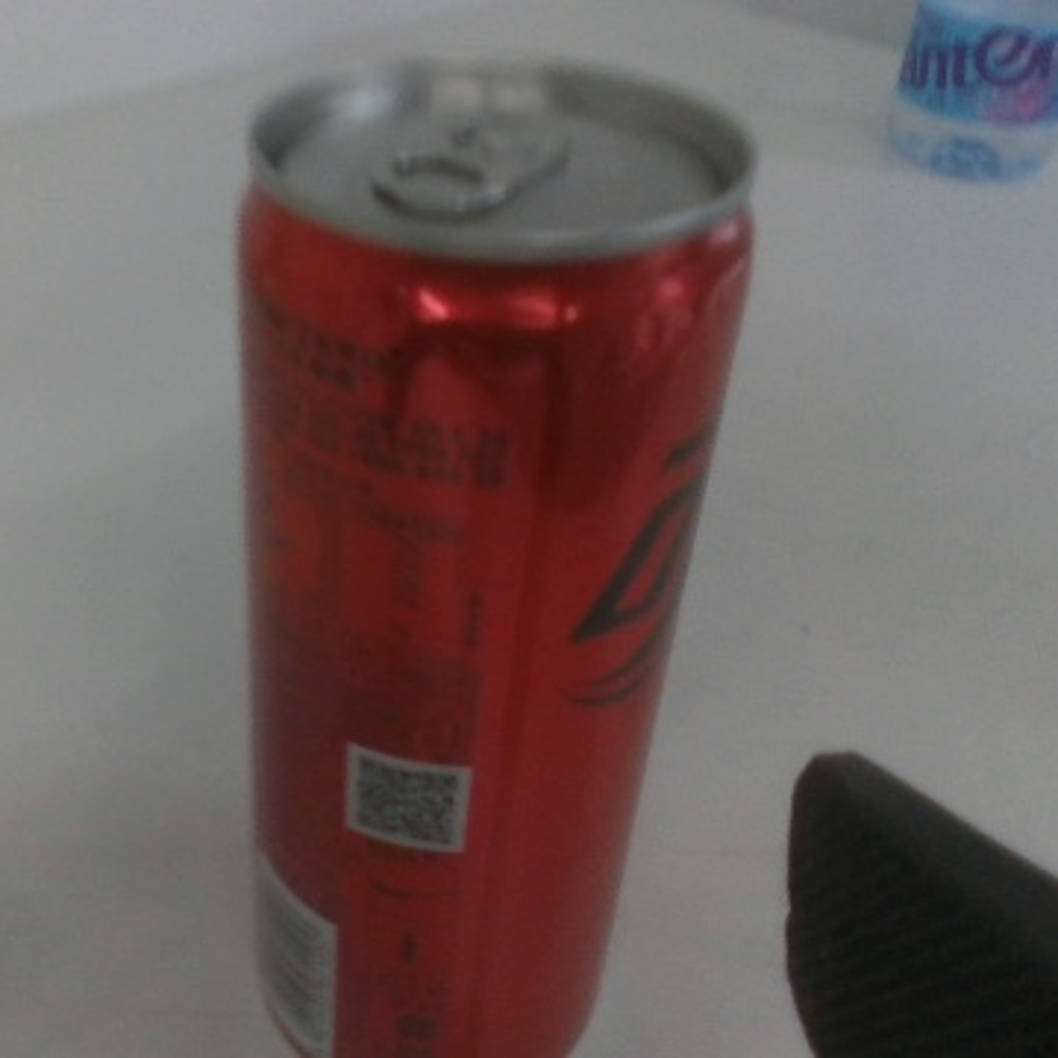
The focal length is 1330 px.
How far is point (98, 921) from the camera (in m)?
0.228
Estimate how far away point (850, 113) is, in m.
0.575
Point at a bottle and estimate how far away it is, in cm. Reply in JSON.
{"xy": [997, 48], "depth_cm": 47.0}
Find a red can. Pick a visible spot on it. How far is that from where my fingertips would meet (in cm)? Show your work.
Where the fingertips would meet: pixel (402, 854), depth ≈ 11.9 cm
Red can: pixel (501, 224), depth ≈ 13.3 cm
Forward = object depth - fingertip depth = 13.3 - 11.9 = 1.4 cm
Right of the fingertips ≈ 1.0 cm
Down from the fingertips ≈ -6.0 cm
Distance = √(forward² + right² + down²) = √(1.4² + 1.0² + (-6.0)²) = 6.2 cm
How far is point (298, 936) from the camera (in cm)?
18.2
